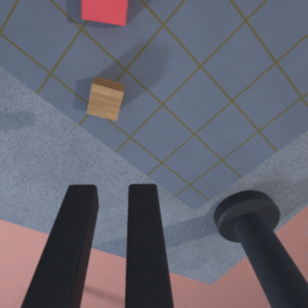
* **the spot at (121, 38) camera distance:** 21.8 cm
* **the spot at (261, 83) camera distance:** 25.3 cm
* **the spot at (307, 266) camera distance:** 172.1 cm
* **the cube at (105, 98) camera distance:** 21.6 cm
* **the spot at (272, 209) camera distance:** 32.5 cm
